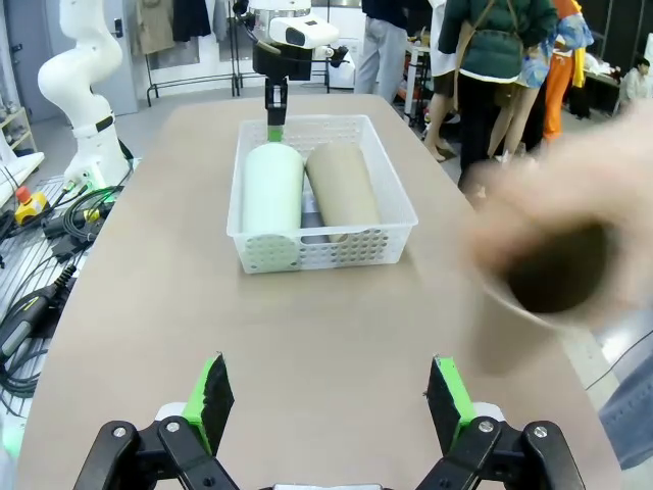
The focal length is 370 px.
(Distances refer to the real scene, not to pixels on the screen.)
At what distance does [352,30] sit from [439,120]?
1897 mm

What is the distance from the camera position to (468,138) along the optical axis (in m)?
1.89

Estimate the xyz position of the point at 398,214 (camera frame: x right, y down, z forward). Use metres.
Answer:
(0.086, -0.053, 0.455)

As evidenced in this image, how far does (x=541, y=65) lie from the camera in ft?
5.34

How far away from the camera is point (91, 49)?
63.5cm

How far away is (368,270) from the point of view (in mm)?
454

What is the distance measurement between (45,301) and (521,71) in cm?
223.7

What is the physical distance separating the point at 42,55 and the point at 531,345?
4945 mm

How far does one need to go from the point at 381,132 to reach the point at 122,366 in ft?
2.21

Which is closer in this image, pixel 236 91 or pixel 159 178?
pixel 159 178

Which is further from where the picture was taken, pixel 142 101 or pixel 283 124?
pixel 142 101

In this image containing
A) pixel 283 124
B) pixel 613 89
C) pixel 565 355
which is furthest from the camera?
pixel 613 89

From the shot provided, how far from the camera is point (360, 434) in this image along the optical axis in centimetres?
29.9

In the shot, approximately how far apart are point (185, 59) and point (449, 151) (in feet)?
9.47

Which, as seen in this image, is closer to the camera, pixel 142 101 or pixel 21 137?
pixel 21 137

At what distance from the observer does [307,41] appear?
40.9cm

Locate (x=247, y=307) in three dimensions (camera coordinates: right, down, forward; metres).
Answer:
(-0.090, 0.055, 0.404)

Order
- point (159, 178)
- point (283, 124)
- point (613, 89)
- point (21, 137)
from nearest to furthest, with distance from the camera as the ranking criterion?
point (283, 124) → point (159, 178) → point (21, 137) → point (613, 89)

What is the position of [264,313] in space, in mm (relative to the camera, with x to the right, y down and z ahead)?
(-70, 61, 399)

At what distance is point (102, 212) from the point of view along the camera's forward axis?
756 millimetres

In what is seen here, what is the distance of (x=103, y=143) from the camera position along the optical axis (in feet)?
2.53

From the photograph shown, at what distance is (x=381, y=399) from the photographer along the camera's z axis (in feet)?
1.06

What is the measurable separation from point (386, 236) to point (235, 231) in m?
0.17
